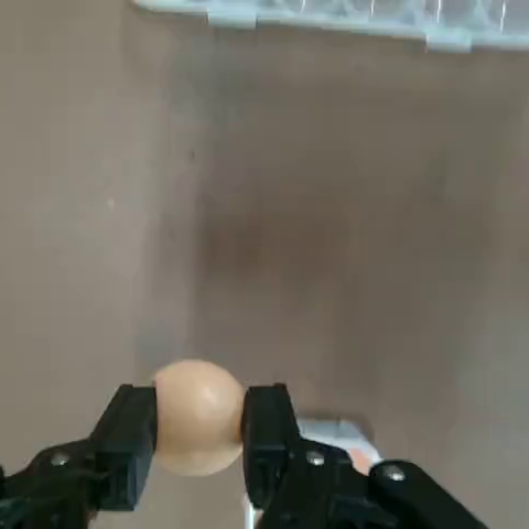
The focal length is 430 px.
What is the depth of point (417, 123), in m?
0.315
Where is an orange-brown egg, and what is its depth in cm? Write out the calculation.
Pixel: (196, 414)
Opposite edges: (198, 359), (198, 476)
Size in the image = 476 − 359 = 117 px
True size ≈ 3.5 cm
Depth = focal length × true size ÷ size in the image = 430 × 3.5 ÷ 117 = 12.9 cm
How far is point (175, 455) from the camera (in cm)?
12.8
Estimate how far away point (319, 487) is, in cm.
8.8
